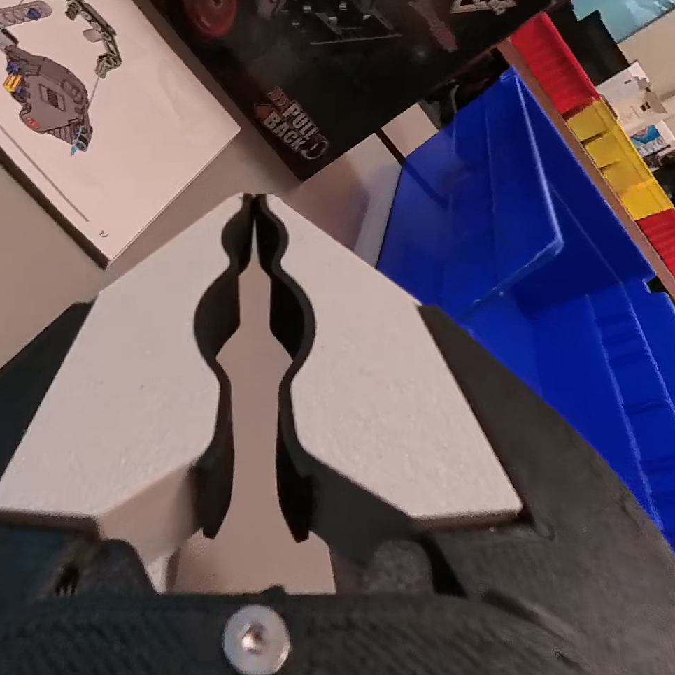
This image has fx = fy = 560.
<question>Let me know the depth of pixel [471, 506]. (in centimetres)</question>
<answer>7.2 centimetres</answer>
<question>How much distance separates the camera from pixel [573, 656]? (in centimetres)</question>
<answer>5.8 centimetres</answer>
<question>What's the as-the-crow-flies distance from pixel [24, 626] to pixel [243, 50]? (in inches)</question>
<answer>10.4 inches</answer>
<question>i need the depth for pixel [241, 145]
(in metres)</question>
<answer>0.262 metres</answer>
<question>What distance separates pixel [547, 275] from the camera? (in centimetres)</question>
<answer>50.4 centimetres</answer>
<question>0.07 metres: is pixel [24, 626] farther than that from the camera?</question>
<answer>no</answer>
